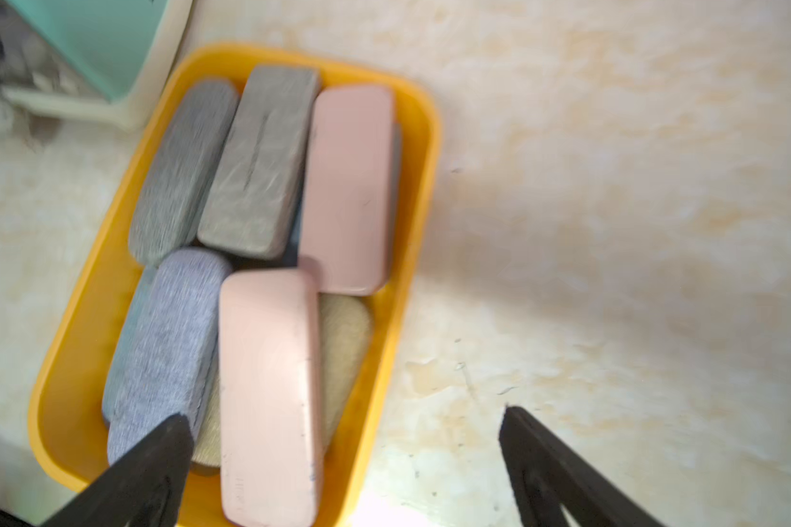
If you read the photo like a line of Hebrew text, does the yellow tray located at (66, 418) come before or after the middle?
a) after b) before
a) after
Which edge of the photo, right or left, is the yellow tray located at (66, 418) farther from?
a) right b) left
a) right
